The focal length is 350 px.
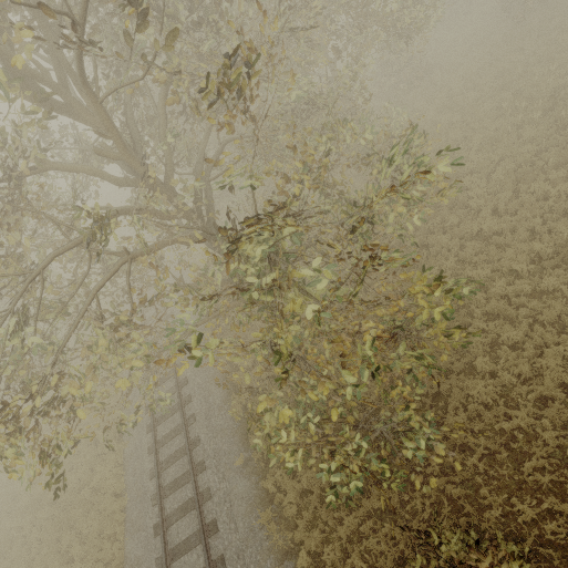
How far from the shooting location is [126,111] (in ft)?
29.6

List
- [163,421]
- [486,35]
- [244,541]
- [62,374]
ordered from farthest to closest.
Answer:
[486,35] > [163,421] > [244,541] > [62,374]

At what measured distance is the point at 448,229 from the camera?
567 inches

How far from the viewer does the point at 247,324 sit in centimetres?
734

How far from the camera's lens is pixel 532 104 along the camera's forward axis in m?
16.5

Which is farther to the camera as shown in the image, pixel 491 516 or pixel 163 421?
pixel 163 421

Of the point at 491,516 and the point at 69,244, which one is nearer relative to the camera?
the point at 69,244

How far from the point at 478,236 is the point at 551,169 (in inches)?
145

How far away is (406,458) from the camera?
33.5 feet

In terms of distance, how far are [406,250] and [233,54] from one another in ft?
40.2

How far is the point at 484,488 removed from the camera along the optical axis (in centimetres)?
876

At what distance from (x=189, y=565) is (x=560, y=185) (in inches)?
680

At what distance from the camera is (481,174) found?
15250 mm

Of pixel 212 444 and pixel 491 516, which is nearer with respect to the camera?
pixel 491 516

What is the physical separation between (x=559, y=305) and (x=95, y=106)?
12.6m

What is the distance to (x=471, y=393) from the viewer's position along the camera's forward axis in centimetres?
999

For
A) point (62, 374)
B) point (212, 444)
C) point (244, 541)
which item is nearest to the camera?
point (62, 374)

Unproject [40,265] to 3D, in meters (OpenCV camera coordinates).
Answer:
(-4.78, -0.36, 6.68)

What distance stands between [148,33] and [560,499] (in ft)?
47.5

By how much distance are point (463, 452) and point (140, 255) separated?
385 inches

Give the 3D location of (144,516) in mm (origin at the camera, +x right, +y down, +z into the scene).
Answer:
(-5147, 8532, 12433)

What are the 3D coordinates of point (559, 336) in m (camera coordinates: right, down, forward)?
(7.72, 1.49, 10.38)

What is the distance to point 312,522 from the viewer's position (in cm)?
1029
